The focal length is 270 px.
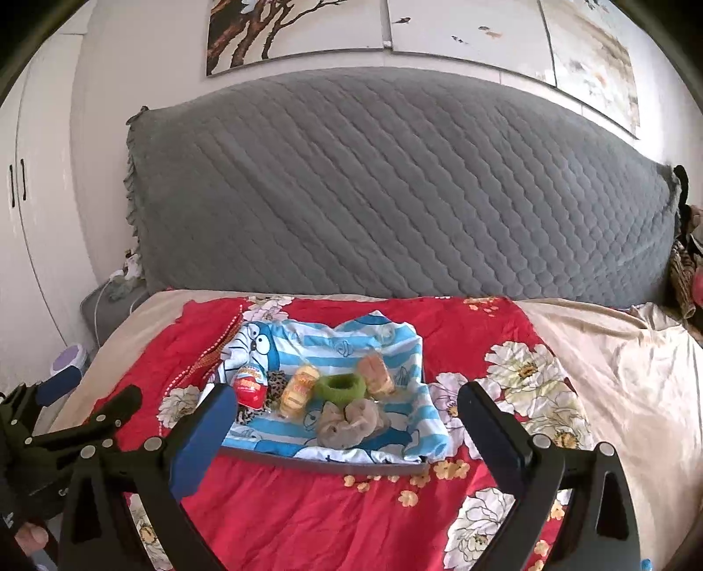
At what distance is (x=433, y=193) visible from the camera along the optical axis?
55.0 centimetres

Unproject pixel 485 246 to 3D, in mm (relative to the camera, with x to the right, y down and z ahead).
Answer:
(332, -149, 586)

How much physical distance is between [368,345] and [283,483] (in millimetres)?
243

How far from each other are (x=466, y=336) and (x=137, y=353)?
2.188 feet

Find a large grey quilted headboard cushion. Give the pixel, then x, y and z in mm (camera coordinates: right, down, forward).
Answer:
[396, 189], at (104, -262, 554)

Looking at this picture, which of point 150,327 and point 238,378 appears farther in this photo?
point 150,327

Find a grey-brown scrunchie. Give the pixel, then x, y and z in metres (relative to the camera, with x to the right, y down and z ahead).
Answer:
(352, 423), at (0.004, 0.131, 0.288)

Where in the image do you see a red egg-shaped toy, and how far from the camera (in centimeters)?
(249, 387), 33.4 centimeters

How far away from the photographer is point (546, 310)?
53.3 centimetres

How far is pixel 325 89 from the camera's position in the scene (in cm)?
46.5

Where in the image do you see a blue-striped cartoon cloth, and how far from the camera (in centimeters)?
(352,347), 42.9 centimeters

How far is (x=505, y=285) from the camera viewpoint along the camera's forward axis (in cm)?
61.8

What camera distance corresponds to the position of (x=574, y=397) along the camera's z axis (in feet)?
0.927

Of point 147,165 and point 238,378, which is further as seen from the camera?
point 147,165

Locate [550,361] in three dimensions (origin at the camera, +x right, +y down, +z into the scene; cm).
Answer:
(33.6, 9.0, 35.4)

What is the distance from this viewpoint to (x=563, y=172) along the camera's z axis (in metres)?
0.473

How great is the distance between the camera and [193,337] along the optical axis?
1.568 ft

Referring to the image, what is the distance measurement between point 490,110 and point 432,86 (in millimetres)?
149

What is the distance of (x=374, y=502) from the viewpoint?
24.2cm

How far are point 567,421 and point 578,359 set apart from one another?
8.16 inches

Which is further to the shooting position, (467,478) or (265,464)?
(265,464)

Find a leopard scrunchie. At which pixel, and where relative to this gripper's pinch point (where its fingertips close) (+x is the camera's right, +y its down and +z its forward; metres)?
(276, 383), offset (-0.108, 0.075, 0.246)

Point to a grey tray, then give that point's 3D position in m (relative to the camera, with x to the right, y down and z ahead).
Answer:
(324, 465), at (-0.027, 0.177, 0.265)
